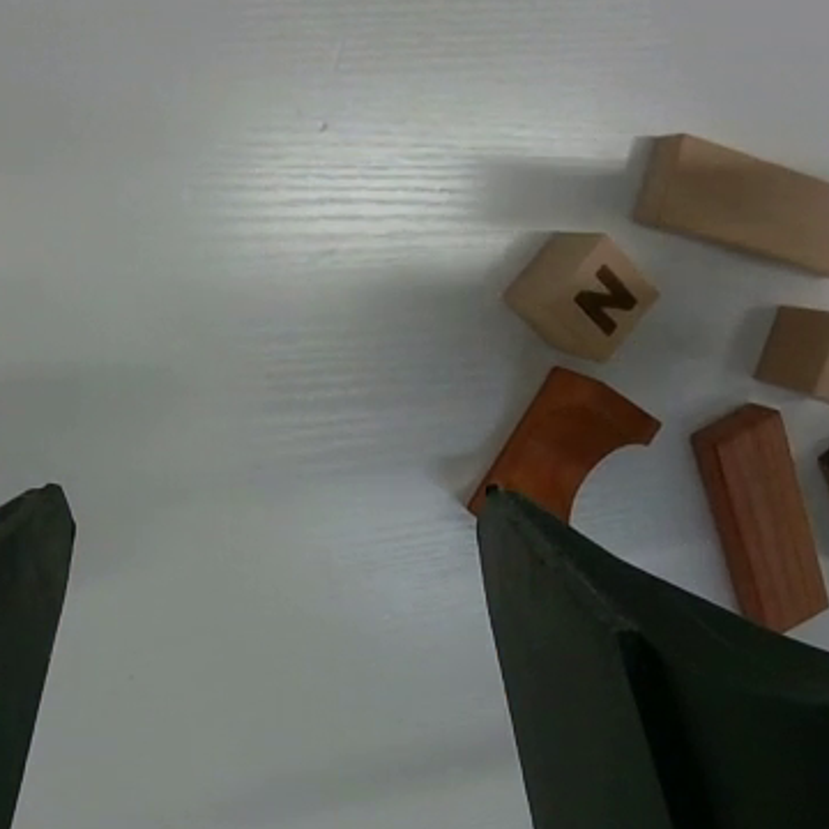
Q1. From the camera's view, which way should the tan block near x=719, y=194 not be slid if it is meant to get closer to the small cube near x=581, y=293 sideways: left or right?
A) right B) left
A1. A

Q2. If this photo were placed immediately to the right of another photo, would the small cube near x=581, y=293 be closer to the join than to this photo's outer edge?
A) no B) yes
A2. A

